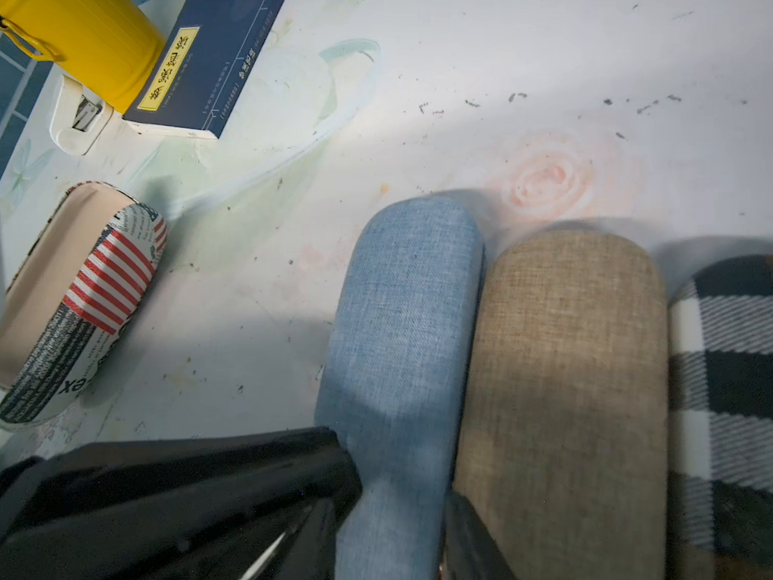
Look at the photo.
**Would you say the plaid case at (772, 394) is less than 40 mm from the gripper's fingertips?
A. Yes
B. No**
B. No

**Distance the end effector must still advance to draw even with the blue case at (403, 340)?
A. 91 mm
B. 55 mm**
B. 55 mm

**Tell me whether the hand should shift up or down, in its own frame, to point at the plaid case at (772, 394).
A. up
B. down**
A. up

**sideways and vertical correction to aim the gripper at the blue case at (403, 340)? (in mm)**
6 mm to the right / 17 mm up.

